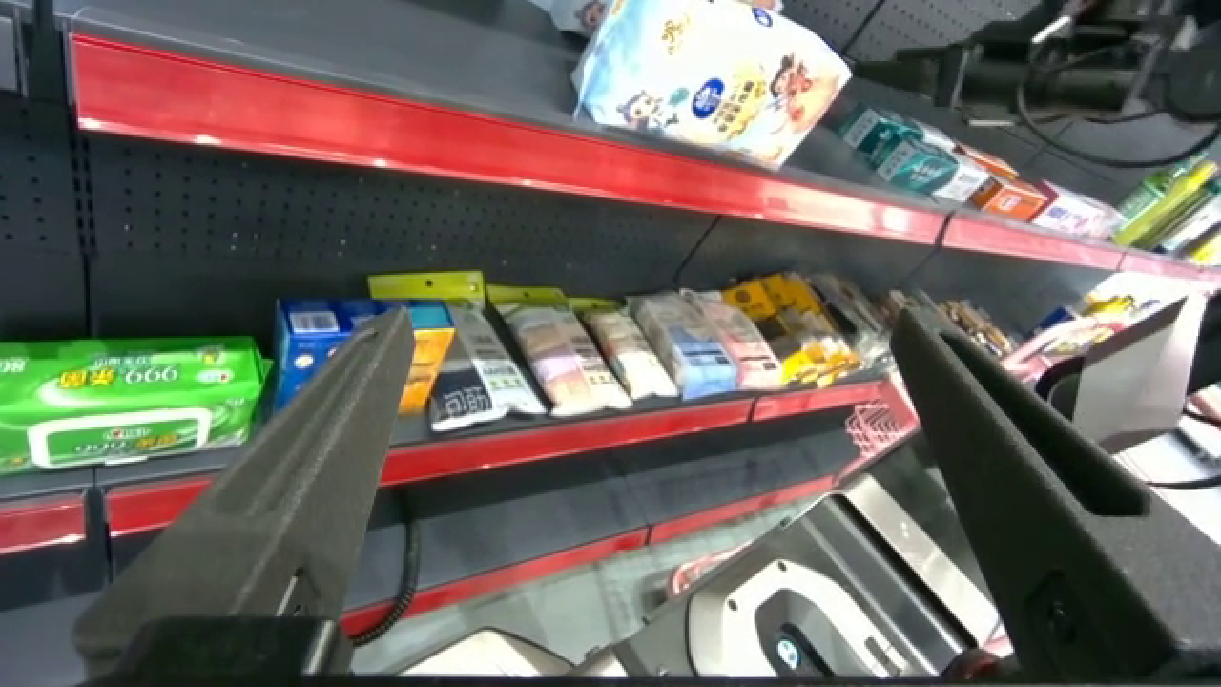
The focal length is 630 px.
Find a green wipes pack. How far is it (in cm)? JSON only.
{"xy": [128, 399], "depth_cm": 52.1}
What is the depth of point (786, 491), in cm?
164.0
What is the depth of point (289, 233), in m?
0.697
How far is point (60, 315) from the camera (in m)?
0.637
